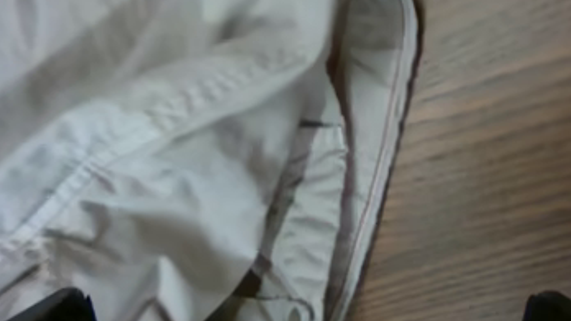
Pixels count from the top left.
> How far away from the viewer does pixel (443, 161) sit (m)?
0.259 m.
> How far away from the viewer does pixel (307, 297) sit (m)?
0.279 m.
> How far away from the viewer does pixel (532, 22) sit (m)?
0.231 m.
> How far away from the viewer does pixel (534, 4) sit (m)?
0.229 m.
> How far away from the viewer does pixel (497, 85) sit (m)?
0.242 m.
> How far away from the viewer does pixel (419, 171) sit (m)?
0.266 m.
